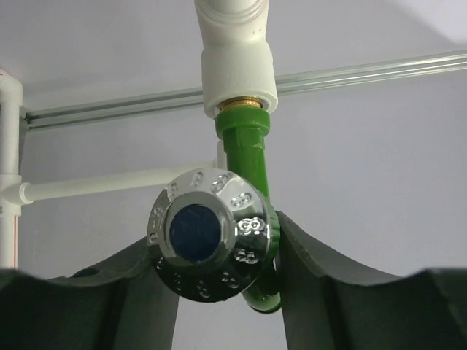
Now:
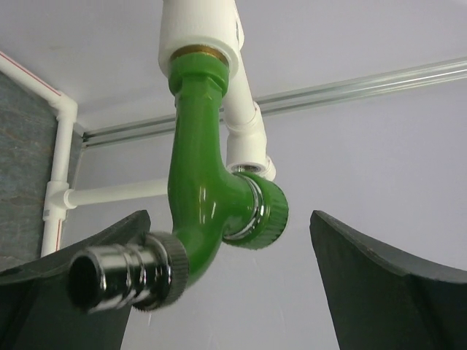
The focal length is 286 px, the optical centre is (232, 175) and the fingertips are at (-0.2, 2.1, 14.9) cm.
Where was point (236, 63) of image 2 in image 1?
[273, 108]
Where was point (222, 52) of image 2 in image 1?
[266, 101]
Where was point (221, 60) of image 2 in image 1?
[262, 106]
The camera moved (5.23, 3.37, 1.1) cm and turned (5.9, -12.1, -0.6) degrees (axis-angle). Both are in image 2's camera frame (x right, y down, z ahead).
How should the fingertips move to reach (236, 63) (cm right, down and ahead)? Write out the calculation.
Match in image 1: (273, 108)
Lens distortion: small
With the camera's turn undone = (273, 108) rotated by (-5.9, 12.1, 0.6) degrees = (337, 137)
Shift in x = 337 - 236 = 101 px
Pixels from centre = 337 - 232 = 105 px
Depth = (focal length × move right - pixels from centre × move ahead) / shift = (286 × 5.23 - 105 × 1.1) / 101 = (1495.78 - 115.5) / 101 = 1380.28 / 101 = 13.7 cm
Right of the camera = (x - centre x) × depth / focal length = (236 - 232) × 13.7 / 286 = 0.2 cm
Down from the camera = (y - centre y) × depth / focal length = (63 - 175) × 13.7 / 286 = -5.4 cm
Offset = (right, down, depth) - fingertips = (0.2, -5.4, 13.7) - (-0.2, 2.1, 14.9) = (0.4, -7.5, -1.2) cm
Between the fingers? no
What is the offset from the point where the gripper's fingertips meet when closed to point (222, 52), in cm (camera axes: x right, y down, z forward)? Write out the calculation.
Match in image 1: (266, 101)
Lens distortion: small
With the camera's turn undone = (266, 101) rotated by (-5.9, 12.1, 0.6) degrees = (329, 130)
Shift in x = 329 - 222 = 107 px
Pixels from centre = 329 - 232 = 97 px
Depth = (focal length × move right - pixels from centre × move ahead) / shift = (286 × 5.23 - 97 × 1.1) / 107 = (1495.78 - 106.7) / 107 = 1389.08 / 107 = 13.0 cm
Right of the camera = (x - centre x) × depth / focal length = (222 - 232) × 13.0 / 286 = -0.5 cm
Down from the camera = (y - centre y) × depth / focal length = (52 - 175) × 13.0 / 286 = -5.6 cm
Offset = (right, down, depth) - fingertips = (-0.5, -5.6, 13.0) - (-0.2, 2.1, 14.9) = (-0.3, -7.7, -1.9) cm
Between the fingers? no
